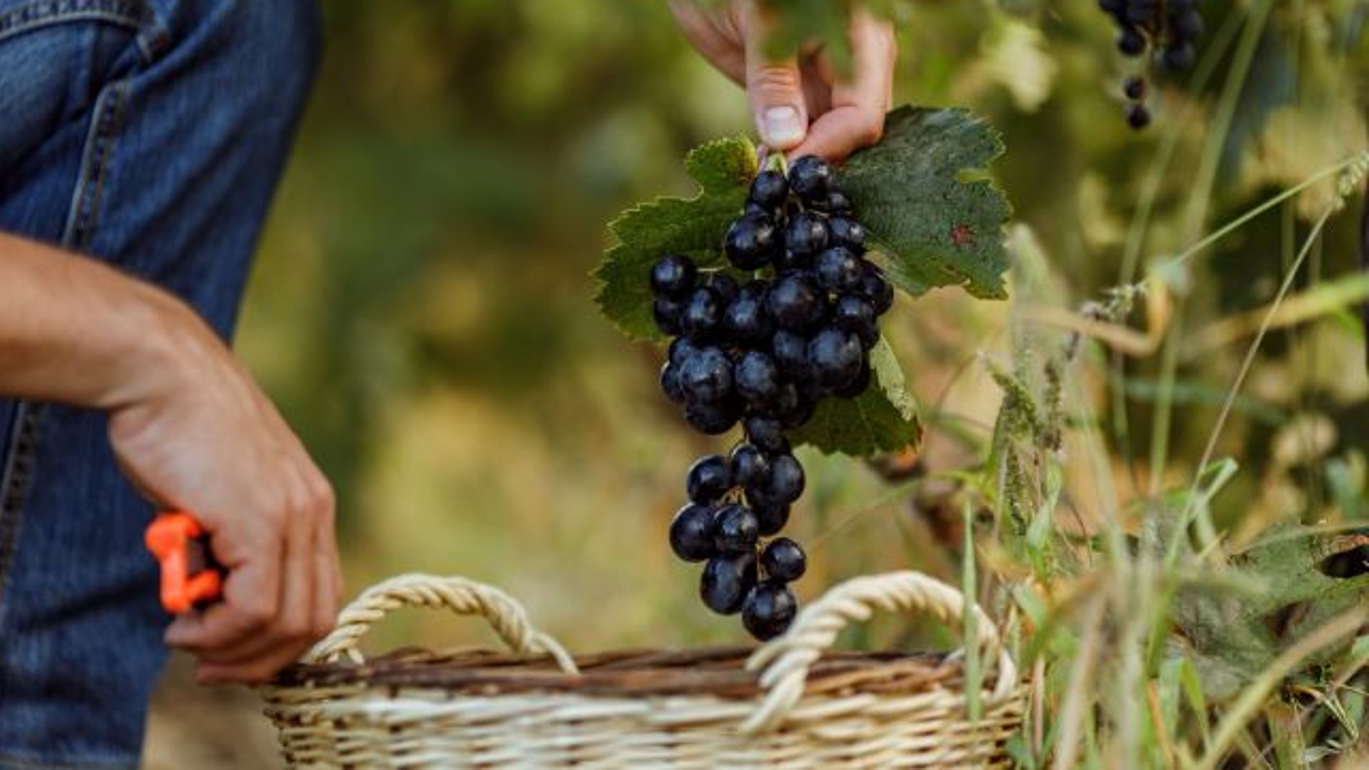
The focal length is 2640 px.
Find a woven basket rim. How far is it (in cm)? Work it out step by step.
Pixel: (627, 672)
Endpoints: (282, 679), (960, 672)
Size in pixels = sqrt((960 - 282)^2 + (679 - 672)^2) = 678 px
Real size ≈ 24.3 cm
Distance = focal length * real size / size in pixels = 2640 * 24.3 / 678 = 94.6 cm
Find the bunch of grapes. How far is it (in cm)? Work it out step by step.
Pixel: (766, 374)
Endpoints: (723, 613), (800, 161)
Size in pixels = sqrt((800 - 723)^2 + (613 - 161)^2) = 459 px
Real size ≈ 17.7 cm
Distance = focal length * real size / size in pixels = 2640 * 17.7 / 459 = 101.8 cm
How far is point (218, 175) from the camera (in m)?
1.284
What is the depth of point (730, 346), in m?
1.020
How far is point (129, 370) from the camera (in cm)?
99.0
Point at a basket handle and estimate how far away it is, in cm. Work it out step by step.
Pixel: (436, 598)
Endpoints: (340, 613), (568, 653)
Size in pixels = sqrt((568 - 340)^2 + (653 - 613)^2) = 231 px
Real size ≈ 9.4 cm
Distance = focal length * real size / size in pixels = 2640 * 9.4 / 231 = 107.4 cm
